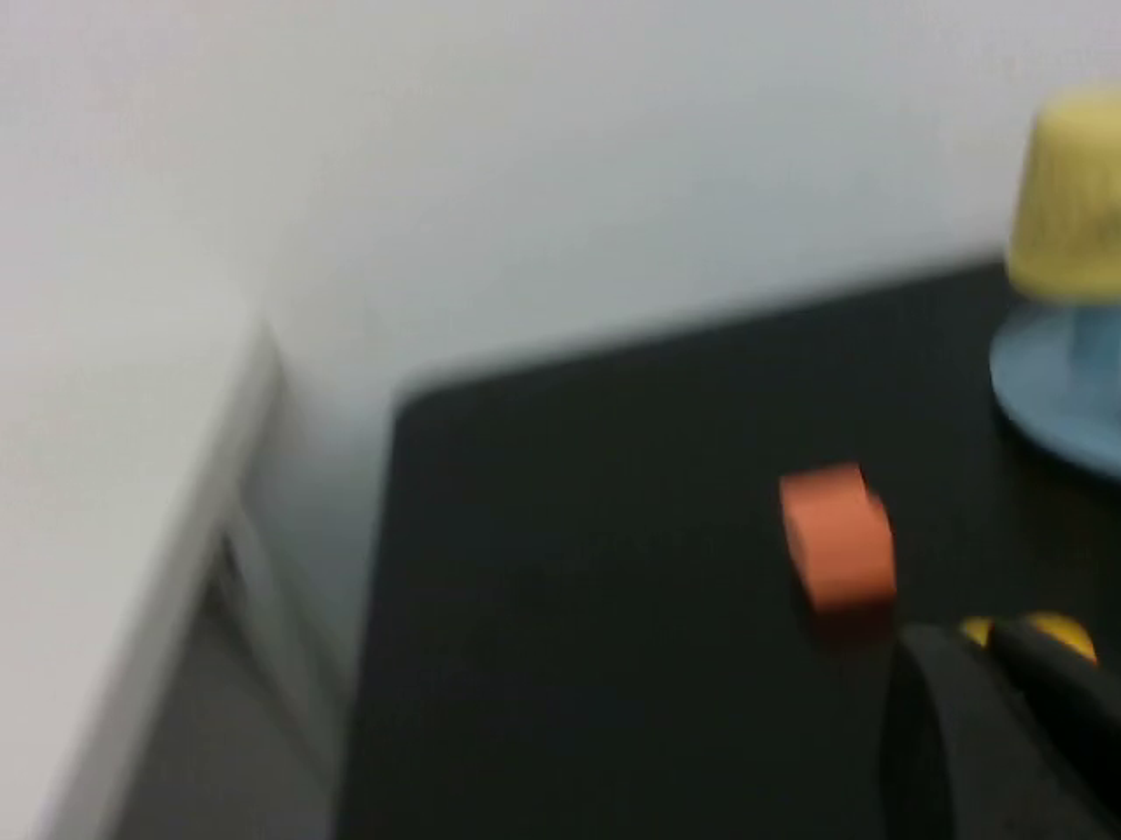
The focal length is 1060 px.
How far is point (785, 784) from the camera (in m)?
0.389
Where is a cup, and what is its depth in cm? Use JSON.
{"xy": [1072, 195], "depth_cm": 48.5}
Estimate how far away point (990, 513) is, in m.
0.488
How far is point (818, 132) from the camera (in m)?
0.667
